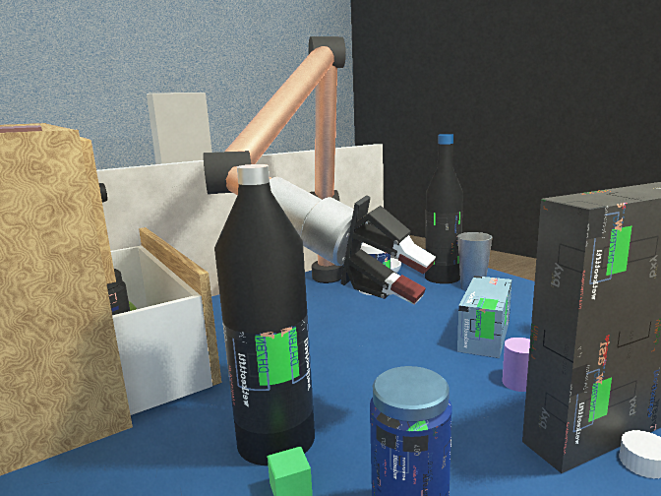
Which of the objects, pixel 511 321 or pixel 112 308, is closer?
pixel 112 308

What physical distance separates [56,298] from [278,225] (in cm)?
25.4

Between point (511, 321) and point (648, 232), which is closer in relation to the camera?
point (648, 232)

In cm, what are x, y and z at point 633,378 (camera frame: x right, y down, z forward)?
(31.9, 13.7, 50.1)

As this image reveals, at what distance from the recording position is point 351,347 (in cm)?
77.6

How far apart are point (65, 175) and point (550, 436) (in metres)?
0.56

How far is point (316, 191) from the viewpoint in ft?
3.33

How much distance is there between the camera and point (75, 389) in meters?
0.57

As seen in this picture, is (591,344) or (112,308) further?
(112,308)

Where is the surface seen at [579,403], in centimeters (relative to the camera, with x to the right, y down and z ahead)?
(24.6, 15.3, 47.4)

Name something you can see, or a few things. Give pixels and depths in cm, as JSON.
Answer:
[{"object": "cube", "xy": [289, 473], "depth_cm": 47.3}, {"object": "box", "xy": [616, 314], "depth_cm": 46.3}]

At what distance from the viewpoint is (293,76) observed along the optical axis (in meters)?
0.78

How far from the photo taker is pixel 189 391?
2.170ft

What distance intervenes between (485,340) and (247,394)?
1.226 ft

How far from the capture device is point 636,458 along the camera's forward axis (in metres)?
0.48

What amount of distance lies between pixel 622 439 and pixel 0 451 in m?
0.65

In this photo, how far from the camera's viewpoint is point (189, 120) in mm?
2121

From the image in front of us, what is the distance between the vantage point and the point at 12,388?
0.54m
